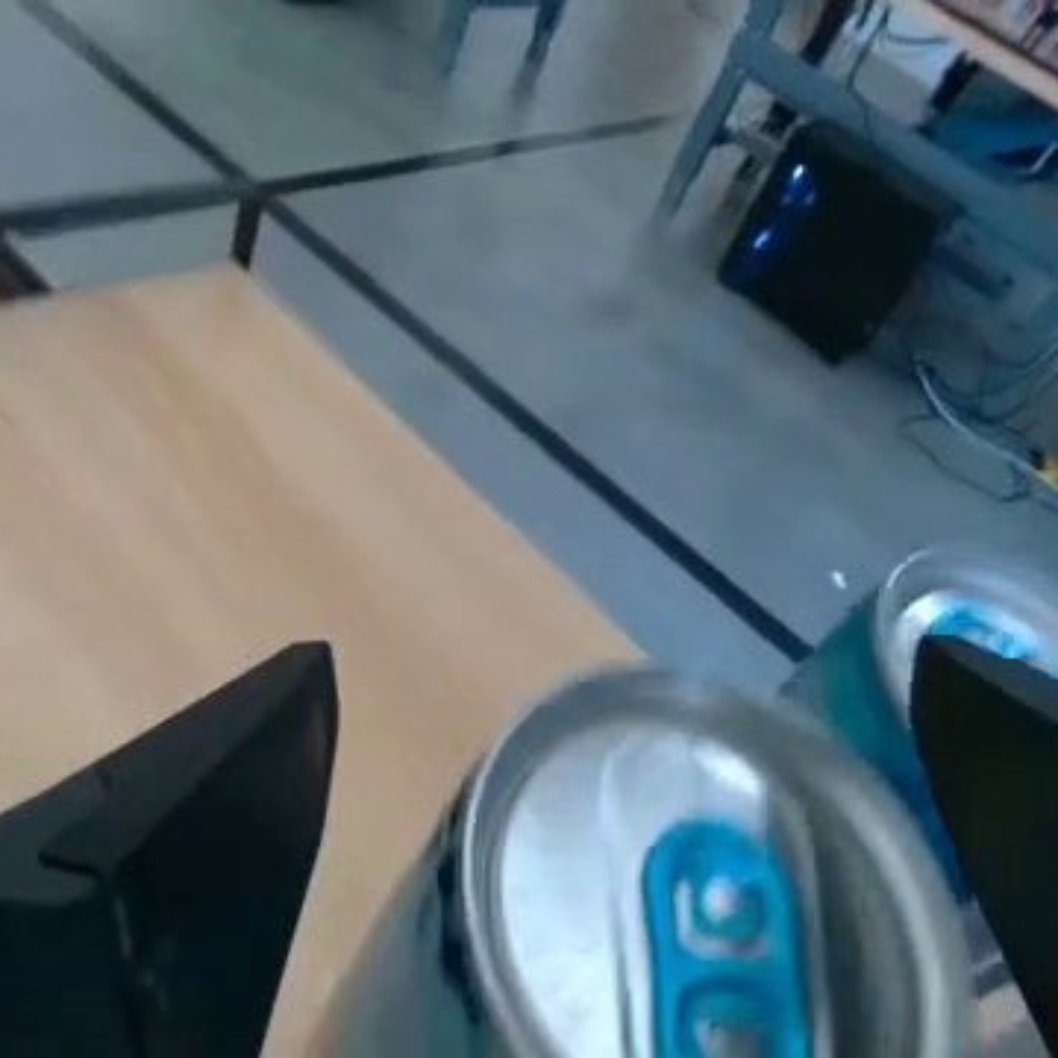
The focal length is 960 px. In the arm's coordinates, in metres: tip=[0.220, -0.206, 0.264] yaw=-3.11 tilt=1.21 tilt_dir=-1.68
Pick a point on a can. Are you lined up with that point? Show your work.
Can: pixel (548, 927)
Spot straight below the gripper: (616, 689)
Offset right in the picture ~ -0.007 m
Offset up in the picture ~ -0.027 m
Picture right, in the arm's axes = (cos(yaw), sin(yaw)) = (cos(-3.11), sin(-3.11)) = (-1.000, -0.032)
Picture up, in the arm's axes = (-sin(yaw), cos(yaw)) = (0.032, -1.000)
Move = offset right * picture right + offset up * picture up = -0.007 * (-1.000, -0.032) + (-0.027) * (0.032, -1.000) = (0.006, 0.027) m
New position = tip + move = (0.220, -0.206) + (0.006, 0.027) = (0.226, -0.179) m
Distance to move = sqrt(0.006**2 + 0.027**2) = 0.028 m
Lined up (within 0.02 m)? 0.028 >= 0.02, so no
